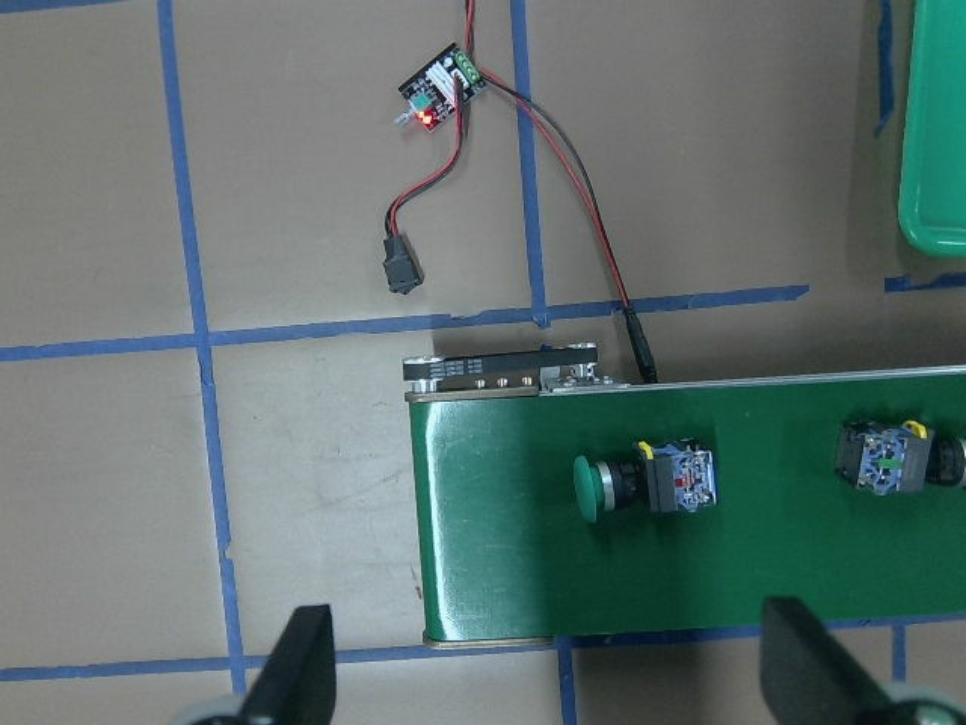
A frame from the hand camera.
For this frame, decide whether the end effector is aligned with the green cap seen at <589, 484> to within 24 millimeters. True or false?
False.
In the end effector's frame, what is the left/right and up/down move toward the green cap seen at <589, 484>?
Move 0.045 meters to the right and 0.038 meters down.
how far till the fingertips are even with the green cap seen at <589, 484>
0.240 meters from the fingertips.
